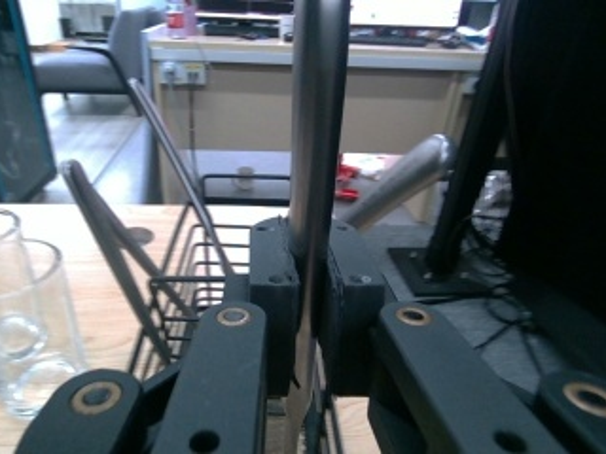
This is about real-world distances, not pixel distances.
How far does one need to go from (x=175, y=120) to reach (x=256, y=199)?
1.963ft

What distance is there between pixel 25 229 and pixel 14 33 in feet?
5.298

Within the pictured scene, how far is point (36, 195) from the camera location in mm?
1839

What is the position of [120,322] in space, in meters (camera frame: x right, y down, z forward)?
(-0.161, 0.084, 0.348)

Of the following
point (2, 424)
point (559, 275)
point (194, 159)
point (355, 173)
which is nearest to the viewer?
point (2, 424)

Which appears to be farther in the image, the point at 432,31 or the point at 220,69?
the point at 432,31

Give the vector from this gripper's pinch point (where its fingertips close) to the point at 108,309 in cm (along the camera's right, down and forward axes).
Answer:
(-17.6, 6.9, 24.8)

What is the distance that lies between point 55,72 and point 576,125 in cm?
320.8

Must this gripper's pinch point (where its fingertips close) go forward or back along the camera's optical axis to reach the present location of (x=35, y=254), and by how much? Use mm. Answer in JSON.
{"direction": "forward", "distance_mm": 143}

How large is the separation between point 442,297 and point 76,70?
2.960 m

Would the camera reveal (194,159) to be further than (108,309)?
Yes

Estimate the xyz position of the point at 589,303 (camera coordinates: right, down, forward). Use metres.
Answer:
(0.721, 0.194, 1.103)

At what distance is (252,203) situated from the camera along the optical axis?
2.007m

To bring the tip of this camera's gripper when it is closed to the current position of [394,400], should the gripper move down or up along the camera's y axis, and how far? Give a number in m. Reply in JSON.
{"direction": "down", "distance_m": 0.023}

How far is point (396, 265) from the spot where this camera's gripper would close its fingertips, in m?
1.567

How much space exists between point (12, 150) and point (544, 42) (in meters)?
1.902

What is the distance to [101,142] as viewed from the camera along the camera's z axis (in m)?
2.613

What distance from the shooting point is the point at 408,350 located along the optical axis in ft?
0.212

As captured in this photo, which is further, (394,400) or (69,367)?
(69,367)

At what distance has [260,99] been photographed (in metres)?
1.597

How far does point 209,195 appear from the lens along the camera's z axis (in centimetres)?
203.2

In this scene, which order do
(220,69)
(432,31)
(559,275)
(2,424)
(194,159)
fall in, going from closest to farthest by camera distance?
(2,424)
(559,275)
(220,69)
(194,159)
(432,31)

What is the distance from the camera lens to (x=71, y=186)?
0.480 ft

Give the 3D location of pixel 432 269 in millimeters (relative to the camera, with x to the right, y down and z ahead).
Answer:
(482, 160, 1594)

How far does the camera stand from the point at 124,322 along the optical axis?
349 millimetres

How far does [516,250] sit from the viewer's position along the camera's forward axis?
1.327 meters

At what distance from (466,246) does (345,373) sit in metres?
1.634
